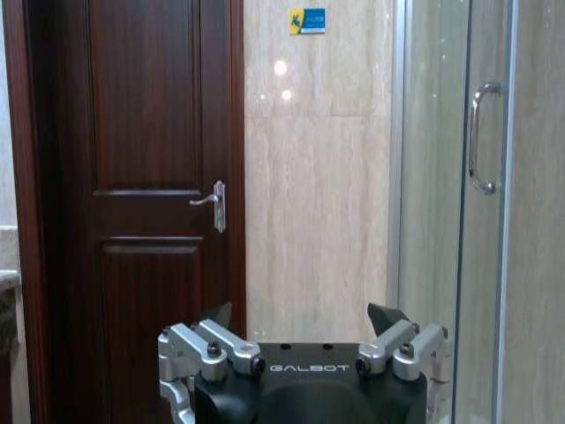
### What's the distance from my viewpoint to pixel (79, 296) (centimetres)? Roughly is fine.
117 cm

### Pixel (169, 207) from pixel (67, 147), distance (centimetres)? Roughly is fine.
44 cm

### Report the depth value at pixel (67, 147). (in centimetres) Roughly is fine.
113 cm

### How much distance separates the camera from pixel (169, 207) (centimetres)? Roughly is fine.
114 cm

### Find the distance between pixel (276, 193) and the camera. (in centimetres) Roughly is fine.
102 cm

